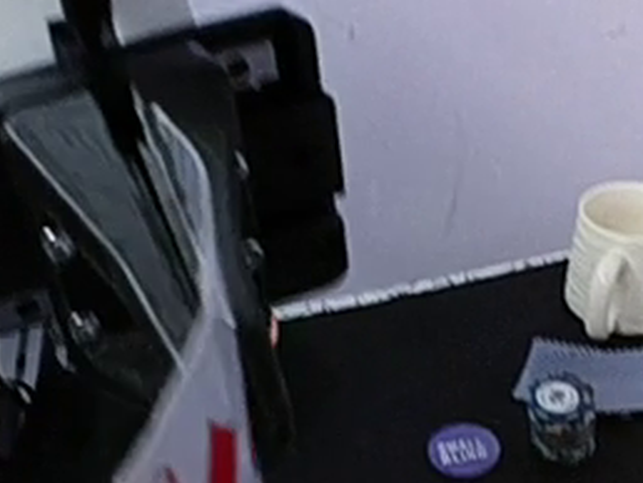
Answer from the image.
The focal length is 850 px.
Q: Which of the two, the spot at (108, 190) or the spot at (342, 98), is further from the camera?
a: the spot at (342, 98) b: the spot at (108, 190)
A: a
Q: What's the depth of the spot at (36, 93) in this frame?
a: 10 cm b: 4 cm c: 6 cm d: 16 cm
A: d
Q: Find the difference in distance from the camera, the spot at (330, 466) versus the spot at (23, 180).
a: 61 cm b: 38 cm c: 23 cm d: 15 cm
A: b
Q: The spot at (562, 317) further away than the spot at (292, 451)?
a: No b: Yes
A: b
